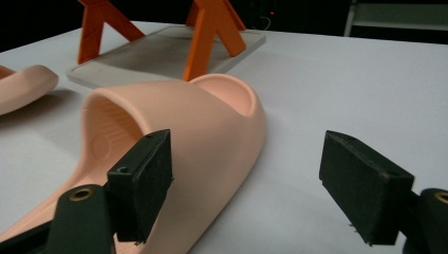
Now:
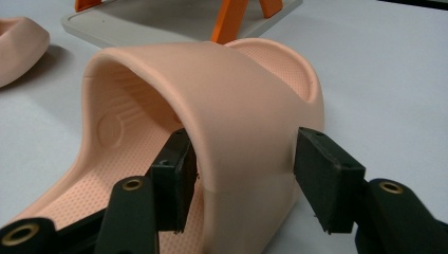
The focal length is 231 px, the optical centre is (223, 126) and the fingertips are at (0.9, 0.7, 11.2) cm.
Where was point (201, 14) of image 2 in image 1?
[180, 57]
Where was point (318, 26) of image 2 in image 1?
[276, 60]
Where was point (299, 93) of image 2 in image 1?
[240, 111]
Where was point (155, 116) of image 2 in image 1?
[136, 136]
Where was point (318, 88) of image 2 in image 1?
[257, 106]
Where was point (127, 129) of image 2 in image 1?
[114, 145]
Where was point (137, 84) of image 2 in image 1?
[120, 112]
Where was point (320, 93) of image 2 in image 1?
[261, 109]
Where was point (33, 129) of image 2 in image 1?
[42, 157]
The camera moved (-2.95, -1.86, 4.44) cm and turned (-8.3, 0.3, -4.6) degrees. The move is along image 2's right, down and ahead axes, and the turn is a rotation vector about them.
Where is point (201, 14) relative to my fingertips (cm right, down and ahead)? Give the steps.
Match in image 1: (180, 57)
Lens distortion: small
Corrected for the turn = (180, 57) rotated by (8.3, -0.3, 4.6) degrees = (184, 15)
Shift in x = 184 - 201 = -17 px
Pixels from centre = 184 - 223 = -39 px
Depth = (focal length * move right - pixels from centre * move ahead) / shift = (231 * (-2.95) - (-39) * 4.44) / (-17) = (-681.45 - (-173.16)) / (-17) = -508.29 / (-17) = 29.9 cm
Right of the camera ~ -2.9 cm
Down from the camera ~ -14.7 cm
From the fingertips = (right, down, depth) - fingertips = (-2.9, -14.7, 29.9) - (0.9, 0.7, 11.2) = (-3.8, -15.4, 18.7) cm
Between the fingers? no
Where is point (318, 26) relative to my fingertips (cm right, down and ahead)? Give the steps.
Match in image 1: (276, 60)
Lens distortion: small
Corrected for the turn = (276, 60) rotated by (8.3, -0.3, 4.6) degrees = (284, 27)
Shift in x = 284 - 318 = -34 px
Pixels from centre = 284 - 223 = 61 px
Depth = (focal length * move right - pixels from centre * move ahead) / shift = (231 * (-2.95) - 61 * 4.44) / (-34) = (-681.45 - 270.84) / (-34) = -952.29 / (-34) = 28.0 cm
Right of the camera = (x - centre x) * depth / focal length = (318 - 223) * 28.0 / 231 = 11.5 cm
Down from the camera = (y - centre y) * depth / focal length = (26 - 126) * 28.0 / 231 = -12.1 cm
From the fingertips = (right, down, depth) - fingertips = (11.5, -12.1, 28.0) - (0.9, 0.7, 11.2) = (10.6, -12.8, 16.8) cm
Between the fingers? no
